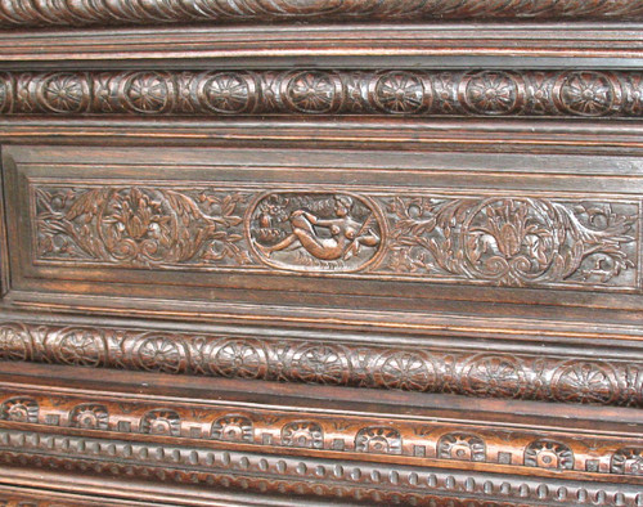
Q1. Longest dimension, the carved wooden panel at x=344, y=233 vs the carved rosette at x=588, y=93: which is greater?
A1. The carved wooden panel.

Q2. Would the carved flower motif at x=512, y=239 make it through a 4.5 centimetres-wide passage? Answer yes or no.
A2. No.

